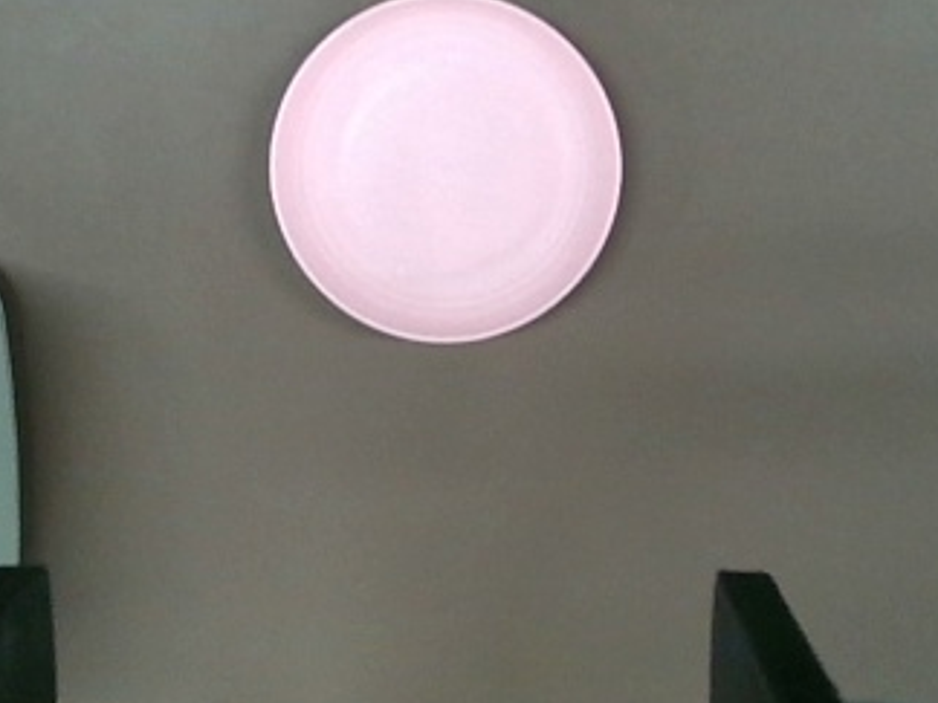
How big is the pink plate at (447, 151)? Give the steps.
Real size ≈ 20.1 cm
Edges: (321, 43), (569, 290)
Size in pixels = √((569 - 321)² + (290 - 43)²) = 350 px
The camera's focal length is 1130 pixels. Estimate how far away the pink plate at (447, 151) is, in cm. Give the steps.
Depth = focal length × real size / size in pixels = 1130 × 20.1 / 350 = 64.9 cm
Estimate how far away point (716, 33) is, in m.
0.647
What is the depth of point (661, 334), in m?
0.670
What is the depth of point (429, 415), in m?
0.679
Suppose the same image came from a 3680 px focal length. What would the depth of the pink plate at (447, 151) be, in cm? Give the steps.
Depth = focal length × real size / size in pixels = 3680 × 20.1 / 350 = 211.3 cm
